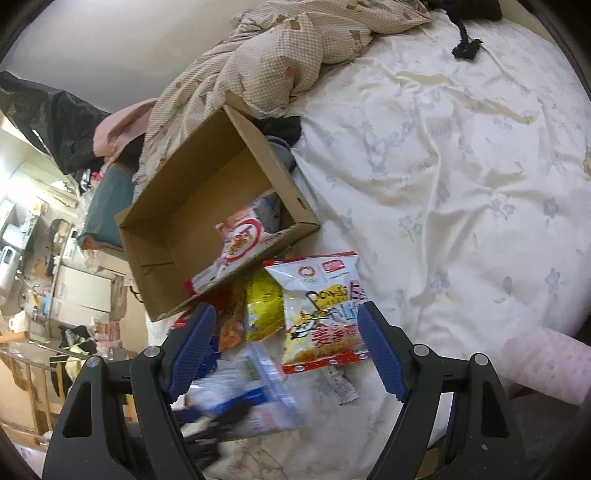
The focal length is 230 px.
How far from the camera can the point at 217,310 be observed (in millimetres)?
319

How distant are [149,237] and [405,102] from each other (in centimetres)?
49.1

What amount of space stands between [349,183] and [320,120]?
148mm

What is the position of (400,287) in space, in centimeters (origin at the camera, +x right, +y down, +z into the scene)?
(11.3, 4.2, 20.3)

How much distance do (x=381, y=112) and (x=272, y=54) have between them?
236mm

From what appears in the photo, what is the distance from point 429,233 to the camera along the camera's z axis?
183mm

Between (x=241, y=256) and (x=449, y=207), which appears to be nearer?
(x=449, y=207)

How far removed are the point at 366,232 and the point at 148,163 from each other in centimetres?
79.1

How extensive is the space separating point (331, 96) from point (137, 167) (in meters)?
0.938

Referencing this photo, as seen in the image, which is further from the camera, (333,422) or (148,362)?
(333,422)

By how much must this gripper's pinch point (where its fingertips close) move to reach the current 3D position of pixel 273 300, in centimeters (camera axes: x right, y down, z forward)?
(-1.5, 2.0, 10.1)

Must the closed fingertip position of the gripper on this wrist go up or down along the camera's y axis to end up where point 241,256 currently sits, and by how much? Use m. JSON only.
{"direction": "up", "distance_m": 0.024}

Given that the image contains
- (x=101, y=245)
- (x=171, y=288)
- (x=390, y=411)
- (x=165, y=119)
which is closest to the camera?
(x=390, y=411)

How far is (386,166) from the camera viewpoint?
0.246 m

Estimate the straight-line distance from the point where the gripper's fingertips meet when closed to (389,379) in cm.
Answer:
7.3

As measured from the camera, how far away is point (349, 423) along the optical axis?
0.580 ft

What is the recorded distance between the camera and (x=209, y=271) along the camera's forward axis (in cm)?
35.6

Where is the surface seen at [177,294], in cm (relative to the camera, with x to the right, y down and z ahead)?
(-19.6, 8.8, 37.3)

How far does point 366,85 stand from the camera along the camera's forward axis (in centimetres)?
30.7

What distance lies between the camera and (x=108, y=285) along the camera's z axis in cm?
220.0

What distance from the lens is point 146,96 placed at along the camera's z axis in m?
1.133

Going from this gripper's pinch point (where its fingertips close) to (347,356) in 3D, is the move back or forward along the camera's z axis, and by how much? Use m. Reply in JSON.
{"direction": "forward", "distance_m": 0.059}

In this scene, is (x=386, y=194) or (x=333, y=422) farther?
(x=386, y=194)

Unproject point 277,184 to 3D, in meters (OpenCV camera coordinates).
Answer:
(-0.009, -0.061, 0.221)

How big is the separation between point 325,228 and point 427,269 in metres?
0.135

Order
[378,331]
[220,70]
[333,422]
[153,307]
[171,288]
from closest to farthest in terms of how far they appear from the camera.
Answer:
1. [378,331]
2. [333,422]
3. [153,307]
4. [171,288]
5. [220,70]

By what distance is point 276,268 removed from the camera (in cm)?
21.4
